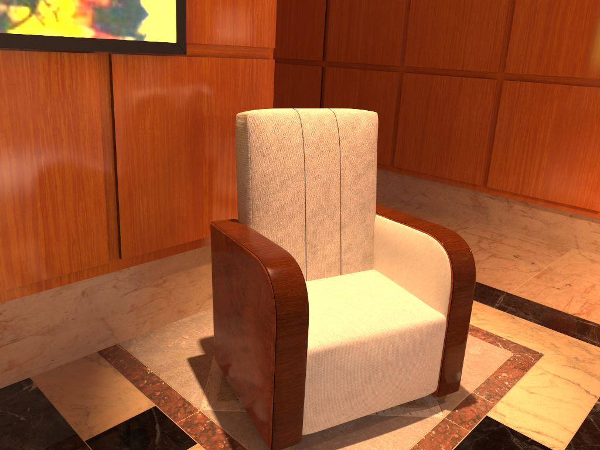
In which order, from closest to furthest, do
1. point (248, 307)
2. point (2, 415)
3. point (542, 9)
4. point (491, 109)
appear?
point (248, 307) → point (2, 415) → point (542, 9) → point (491, 109)

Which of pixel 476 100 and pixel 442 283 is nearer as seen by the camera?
pixel 442 283

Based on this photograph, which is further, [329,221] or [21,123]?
[329,221]

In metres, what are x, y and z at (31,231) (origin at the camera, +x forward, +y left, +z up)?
(1.70, 0.88, -0.09)

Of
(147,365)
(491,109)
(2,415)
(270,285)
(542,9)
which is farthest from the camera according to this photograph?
(491,109)

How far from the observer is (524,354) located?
2.16 metres

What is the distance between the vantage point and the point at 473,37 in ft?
11.9

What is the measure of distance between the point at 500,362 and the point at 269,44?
164cm

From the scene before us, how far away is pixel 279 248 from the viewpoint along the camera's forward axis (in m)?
1.54

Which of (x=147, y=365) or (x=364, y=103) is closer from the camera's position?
(x=147, y=365)

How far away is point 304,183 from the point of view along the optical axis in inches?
71.2

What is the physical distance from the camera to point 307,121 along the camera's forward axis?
71.3 inches

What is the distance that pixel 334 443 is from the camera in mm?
1614

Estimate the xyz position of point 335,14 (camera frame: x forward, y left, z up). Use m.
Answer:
(4.42, -0.30, 1.61)

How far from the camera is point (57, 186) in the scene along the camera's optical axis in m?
1.73

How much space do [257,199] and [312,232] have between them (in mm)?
239

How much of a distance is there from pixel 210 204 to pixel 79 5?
3.03 feet

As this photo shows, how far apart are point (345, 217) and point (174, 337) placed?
2.91 ft

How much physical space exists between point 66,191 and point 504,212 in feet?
9.88

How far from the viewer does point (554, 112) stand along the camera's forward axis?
334 cm

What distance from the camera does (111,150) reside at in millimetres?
1858

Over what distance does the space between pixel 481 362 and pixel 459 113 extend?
7.19 feet

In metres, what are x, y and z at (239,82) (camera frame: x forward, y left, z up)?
(2.18, 0.25, 0.51)
